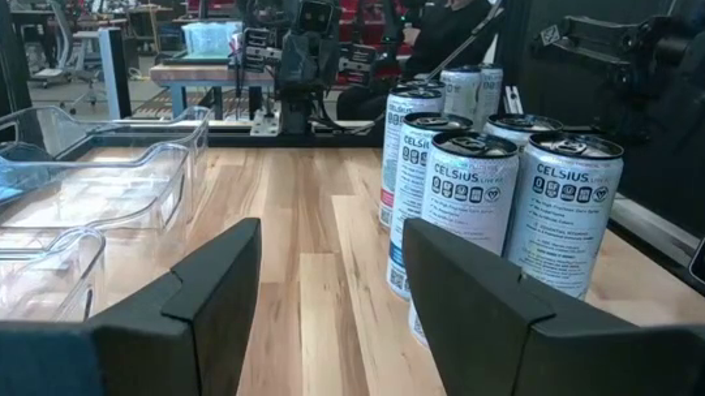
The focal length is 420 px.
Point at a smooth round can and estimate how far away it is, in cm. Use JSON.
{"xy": [472, 156], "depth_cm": 25.3}
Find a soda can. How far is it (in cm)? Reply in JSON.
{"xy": [411, 98], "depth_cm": 42.4}
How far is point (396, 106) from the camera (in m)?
0.432
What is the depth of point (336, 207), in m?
0.537
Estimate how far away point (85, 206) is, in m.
0.531
